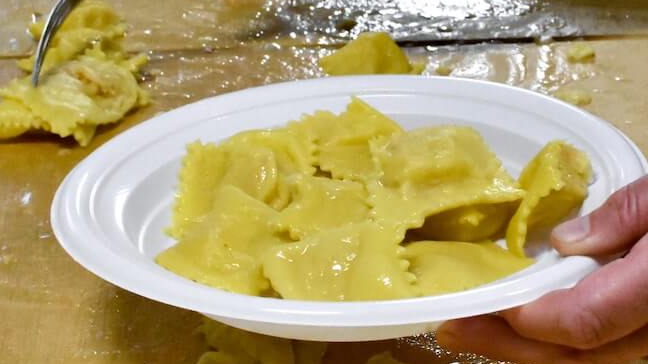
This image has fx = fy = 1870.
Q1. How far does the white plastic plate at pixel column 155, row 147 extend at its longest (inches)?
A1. 8.2 inches

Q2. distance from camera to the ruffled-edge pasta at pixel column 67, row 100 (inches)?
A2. 29.7 inches

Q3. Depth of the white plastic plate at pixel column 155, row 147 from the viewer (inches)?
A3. 26.6 inches

